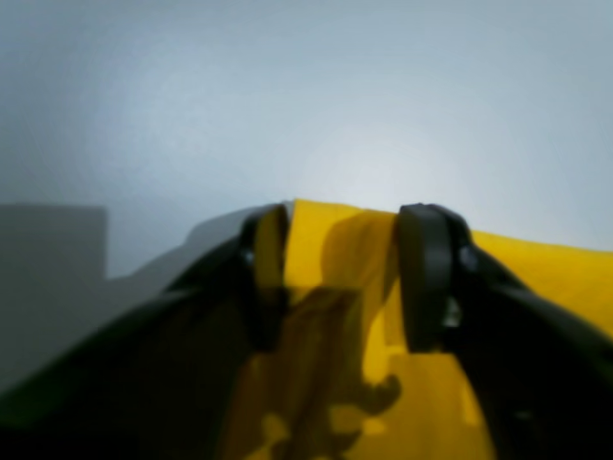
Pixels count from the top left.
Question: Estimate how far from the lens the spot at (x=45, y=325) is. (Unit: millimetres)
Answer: 121 millimetres

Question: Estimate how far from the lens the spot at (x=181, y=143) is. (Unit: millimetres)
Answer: 122 millimetres

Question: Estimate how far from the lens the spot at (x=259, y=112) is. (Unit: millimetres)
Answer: 123 millimetres

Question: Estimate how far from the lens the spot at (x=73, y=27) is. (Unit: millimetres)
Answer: 116 millimetres

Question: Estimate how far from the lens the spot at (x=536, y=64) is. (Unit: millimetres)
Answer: 132 millimetres

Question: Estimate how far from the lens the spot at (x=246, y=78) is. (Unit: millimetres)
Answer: 122 millimetres

